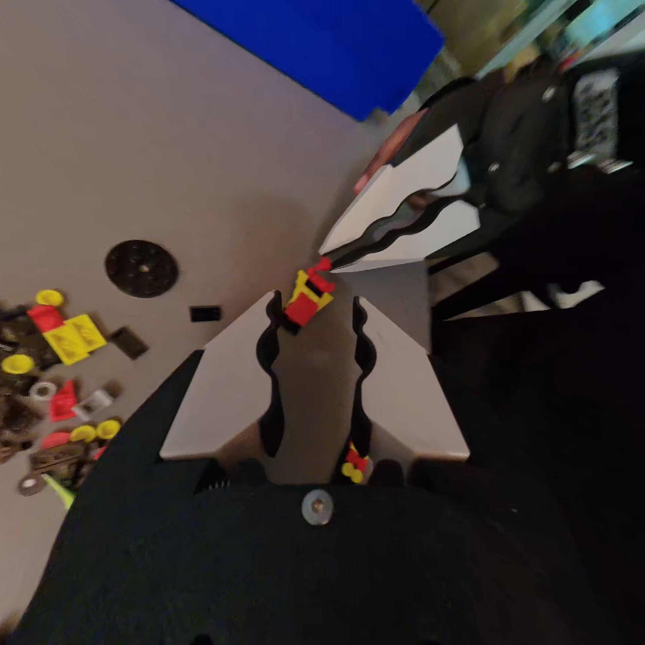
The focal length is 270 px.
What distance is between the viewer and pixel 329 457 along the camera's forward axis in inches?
7.05

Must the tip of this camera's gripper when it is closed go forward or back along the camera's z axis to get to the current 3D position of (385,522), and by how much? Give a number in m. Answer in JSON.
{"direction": "back", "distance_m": 0.104}

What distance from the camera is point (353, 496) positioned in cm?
5.2

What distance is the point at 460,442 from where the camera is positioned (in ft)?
0.215

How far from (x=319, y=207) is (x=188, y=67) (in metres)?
0.133

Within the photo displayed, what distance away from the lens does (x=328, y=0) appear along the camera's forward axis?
0.205 metres

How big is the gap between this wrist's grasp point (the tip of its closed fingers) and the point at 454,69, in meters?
4.565

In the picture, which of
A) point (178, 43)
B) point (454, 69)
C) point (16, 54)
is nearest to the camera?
point (16, 54)

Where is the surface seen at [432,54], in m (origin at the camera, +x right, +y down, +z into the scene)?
(0.098, -0.241, 0.243)

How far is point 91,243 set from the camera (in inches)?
5.33

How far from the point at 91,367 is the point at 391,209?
176 millimetres

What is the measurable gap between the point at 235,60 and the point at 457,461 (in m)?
0.315

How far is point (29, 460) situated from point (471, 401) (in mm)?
156

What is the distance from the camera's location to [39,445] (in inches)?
4.24

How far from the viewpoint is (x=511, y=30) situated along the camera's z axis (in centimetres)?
308.9

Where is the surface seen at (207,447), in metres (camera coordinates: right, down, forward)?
(-0.027, 0.030, 0.064)

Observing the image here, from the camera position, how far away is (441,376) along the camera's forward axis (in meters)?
0.084

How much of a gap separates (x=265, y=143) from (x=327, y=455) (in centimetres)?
24.2

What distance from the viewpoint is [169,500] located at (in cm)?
5.4

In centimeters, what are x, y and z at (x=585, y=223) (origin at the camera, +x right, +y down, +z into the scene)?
(26.0, -9.8, 26.8)

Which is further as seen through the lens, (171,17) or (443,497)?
(171,17)

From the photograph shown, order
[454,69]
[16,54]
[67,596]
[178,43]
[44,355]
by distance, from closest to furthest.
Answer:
[67,596], [44,355], [16,54], [178,43], [454,69]

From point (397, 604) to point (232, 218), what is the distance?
0.198m

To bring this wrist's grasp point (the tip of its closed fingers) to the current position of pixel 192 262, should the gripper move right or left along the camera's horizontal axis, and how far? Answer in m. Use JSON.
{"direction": "left", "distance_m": 0.078}

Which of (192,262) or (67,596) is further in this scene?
(192,262)

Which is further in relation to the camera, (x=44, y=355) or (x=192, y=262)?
(x=192, y=262)

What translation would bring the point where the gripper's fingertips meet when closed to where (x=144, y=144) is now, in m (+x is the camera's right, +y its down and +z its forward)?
(-0.108, -0.093, 0.011)
